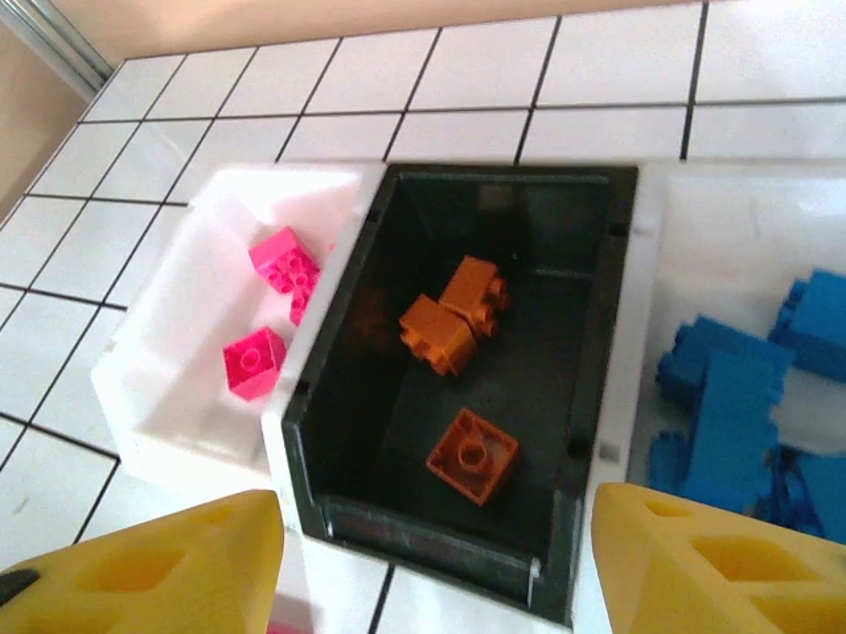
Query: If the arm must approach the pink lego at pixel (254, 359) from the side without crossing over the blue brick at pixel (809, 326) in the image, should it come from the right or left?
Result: Left.
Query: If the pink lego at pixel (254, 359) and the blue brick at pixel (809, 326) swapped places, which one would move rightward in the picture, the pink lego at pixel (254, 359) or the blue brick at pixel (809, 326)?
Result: The pink lego.
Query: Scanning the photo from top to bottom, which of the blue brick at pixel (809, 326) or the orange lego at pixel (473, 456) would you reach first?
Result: The blue brick.
